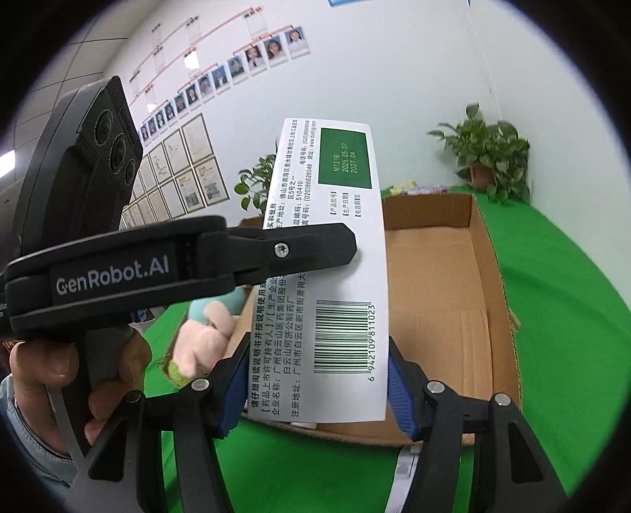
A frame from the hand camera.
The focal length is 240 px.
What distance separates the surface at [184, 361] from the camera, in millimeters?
About 266 mm

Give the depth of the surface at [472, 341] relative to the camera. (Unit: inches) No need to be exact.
About 10 in

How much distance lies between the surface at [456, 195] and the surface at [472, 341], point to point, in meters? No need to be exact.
About 0.26 m

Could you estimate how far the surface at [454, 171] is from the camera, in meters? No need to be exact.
About 1.13 m

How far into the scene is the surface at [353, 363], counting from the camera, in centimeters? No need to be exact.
About 10 cm

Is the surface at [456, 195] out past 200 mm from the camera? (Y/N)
Y

